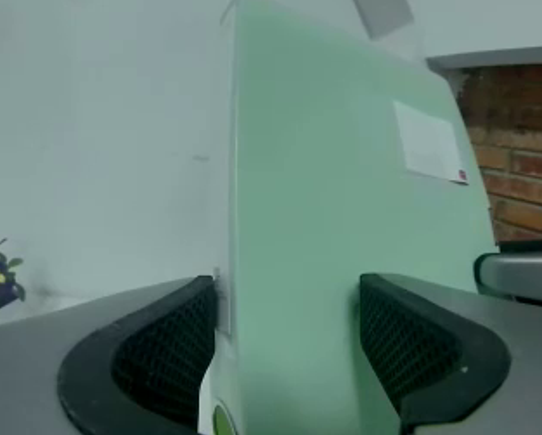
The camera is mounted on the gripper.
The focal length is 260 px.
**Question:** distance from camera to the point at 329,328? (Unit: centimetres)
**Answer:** It's roughly 10.4 cm from the lens.

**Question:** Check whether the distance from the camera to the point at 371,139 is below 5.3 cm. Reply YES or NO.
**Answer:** NO

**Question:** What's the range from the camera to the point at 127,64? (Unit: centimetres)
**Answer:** The depth is 36.3 cm.

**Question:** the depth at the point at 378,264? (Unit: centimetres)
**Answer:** It's 11.5 cm away.

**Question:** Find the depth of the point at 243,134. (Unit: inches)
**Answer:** I'd say 3.9 in.

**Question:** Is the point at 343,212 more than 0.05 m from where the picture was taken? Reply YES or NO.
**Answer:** YES

